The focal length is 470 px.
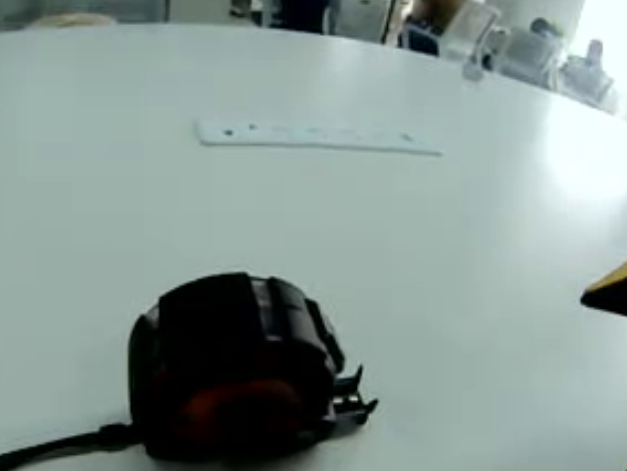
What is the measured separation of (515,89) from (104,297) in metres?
1.23

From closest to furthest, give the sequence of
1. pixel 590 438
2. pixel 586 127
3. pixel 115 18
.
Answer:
pixel 590 438, pixel 115 18, pixel 586 127

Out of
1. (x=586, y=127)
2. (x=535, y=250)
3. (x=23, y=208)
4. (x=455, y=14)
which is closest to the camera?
(x=23, y=208)

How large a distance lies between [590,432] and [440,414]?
12.9 centimetres

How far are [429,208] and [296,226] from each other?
0.503ft

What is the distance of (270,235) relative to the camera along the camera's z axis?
350mm

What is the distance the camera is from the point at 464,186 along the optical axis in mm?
516

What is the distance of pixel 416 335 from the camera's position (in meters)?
0.30

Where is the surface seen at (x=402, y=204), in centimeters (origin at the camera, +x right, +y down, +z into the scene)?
(8.6, -3.0, 44.1)

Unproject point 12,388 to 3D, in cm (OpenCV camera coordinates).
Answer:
(-15.2, 7.7, 19.3)

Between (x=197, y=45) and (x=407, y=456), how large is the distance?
75.4 cm

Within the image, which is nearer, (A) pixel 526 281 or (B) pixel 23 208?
(B) pixel 23 208

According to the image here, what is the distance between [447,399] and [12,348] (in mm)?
255

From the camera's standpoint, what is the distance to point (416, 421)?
245mm

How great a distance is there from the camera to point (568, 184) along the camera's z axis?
653 mm

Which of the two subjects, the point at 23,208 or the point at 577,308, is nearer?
the point at 23,208

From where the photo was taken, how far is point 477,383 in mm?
279

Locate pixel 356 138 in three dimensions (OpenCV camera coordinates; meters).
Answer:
(0.053, -0.115, 0.550)

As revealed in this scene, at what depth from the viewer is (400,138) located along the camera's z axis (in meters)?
0.59

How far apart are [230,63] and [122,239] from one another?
493mm

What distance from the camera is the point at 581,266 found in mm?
452

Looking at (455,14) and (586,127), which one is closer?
(586,127)

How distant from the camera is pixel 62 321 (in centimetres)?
23.7
